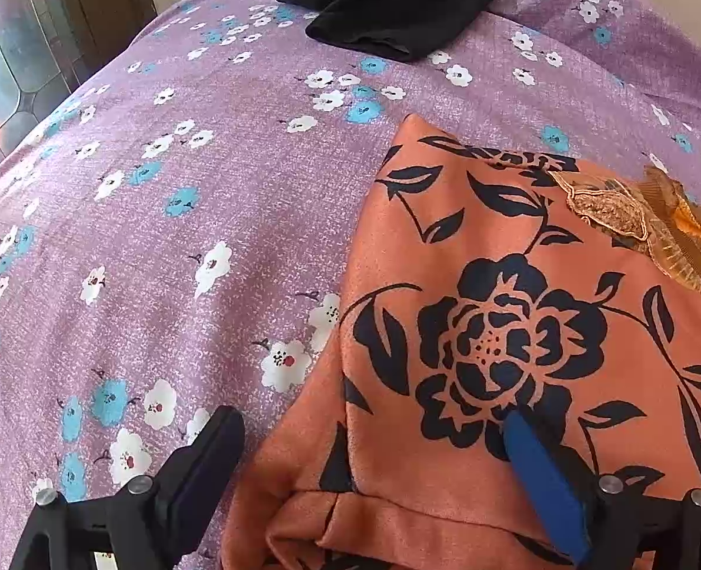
Depth to point <532, 327>, please. [cm] Digits only. Answer: 11.5
Tell me the distance between the camera and point <538, 495>. [cm] Digits only. Answer: 7.2
Estimate depth: point <641, 483>. [cm] Digits only. Answer: 7.8
Which is further off, point <340, 255> or point <454, 243>? Answer: point <340, 255>
From where this photo was taken, how far away is point <412, 526>? [cm] Digits only. Answer: 8.4
I'd like the distance from the camera to point <664, 361>. [cm] Digits only. Answer: 9.6
